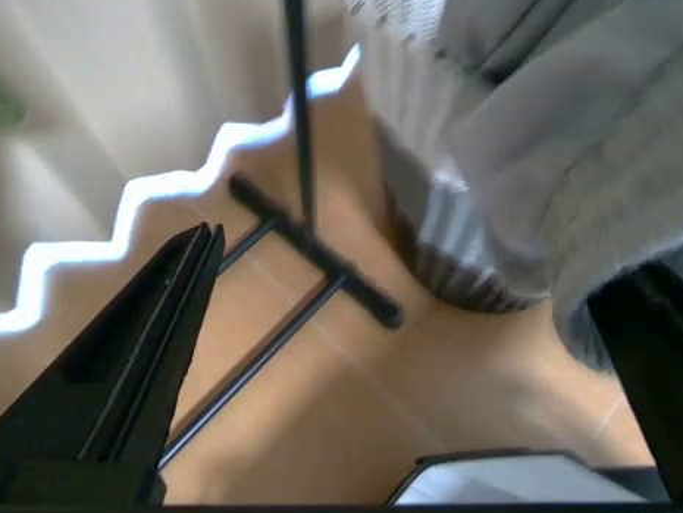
nearest to cam (the spot at pixel <541, 469>|the spot at pixel <52, 183>):
the spot at pixel <541, 469>
viewer distance to the spot at pixel <301, 379>:
72.9 cm
distance from the spot at pixel <52, 183> to the spot at pixel <253, 393>:
39.1 cm
